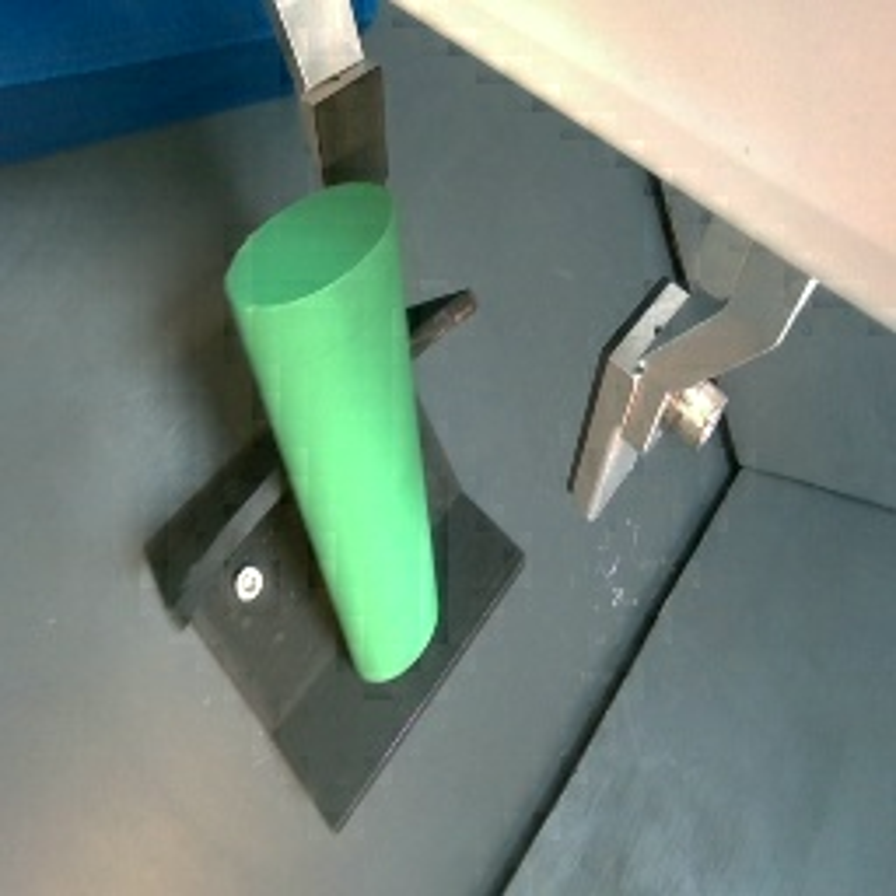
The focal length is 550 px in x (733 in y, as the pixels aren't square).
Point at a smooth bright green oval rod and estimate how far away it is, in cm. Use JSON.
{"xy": [316, 295], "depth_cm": 11.7}
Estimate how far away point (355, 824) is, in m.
0.254
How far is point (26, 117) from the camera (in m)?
0.153
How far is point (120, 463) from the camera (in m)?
0.199
